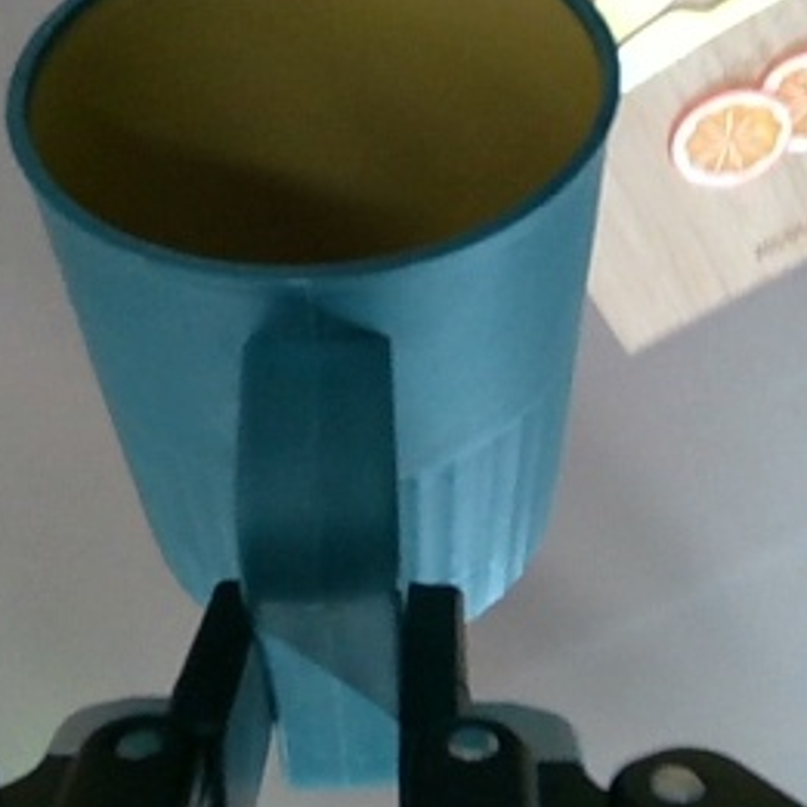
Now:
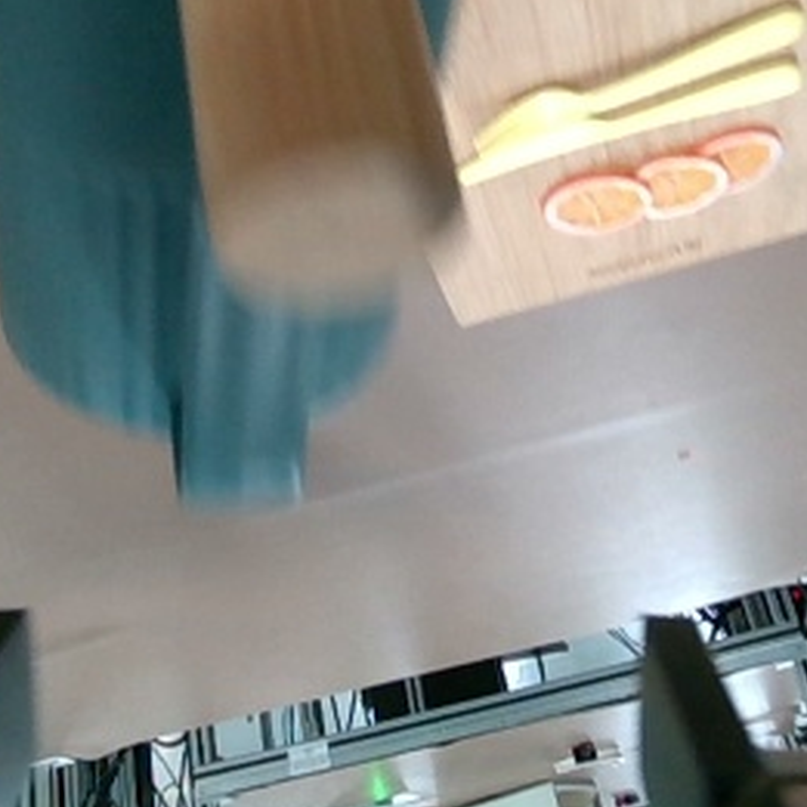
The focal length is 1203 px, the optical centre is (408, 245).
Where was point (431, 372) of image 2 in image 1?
[619, 441]
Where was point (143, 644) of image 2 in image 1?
out of view
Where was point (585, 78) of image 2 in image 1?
out of view
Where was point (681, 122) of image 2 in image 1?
out of view
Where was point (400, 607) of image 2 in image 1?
out of view
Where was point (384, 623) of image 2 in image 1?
out of view
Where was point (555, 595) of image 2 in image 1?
out of view
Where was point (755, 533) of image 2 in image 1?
out of view
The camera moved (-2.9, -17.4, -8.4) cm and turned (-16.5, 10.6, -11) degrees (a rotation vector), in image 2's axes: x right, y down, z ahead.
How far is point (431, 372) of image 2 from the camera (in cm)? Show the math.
Match in image 1: (619, 441)
Lens distortion: small
Corrected for the turn = (619, 441) rotated by (16.5, -10.6, 11) degrees = (386, 108)
Parallax in y = 108 - 372 = -264 px
Pixels from centre = 108 - 245 = -137 px
Depth = (focal length * move down - pixels from centre * move ahead) / parallax = (1203 * (-17.4) - (-137) * (-8.4)) / (-264) = (-20932.2 - 1150.8) / (-264) = -22083 / (-264) = 83.6 cm
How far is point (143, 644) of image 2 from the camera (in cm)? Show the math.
Match in image 1: out of view, so can't triangulate
Estimated depth ~ 128.5 cm
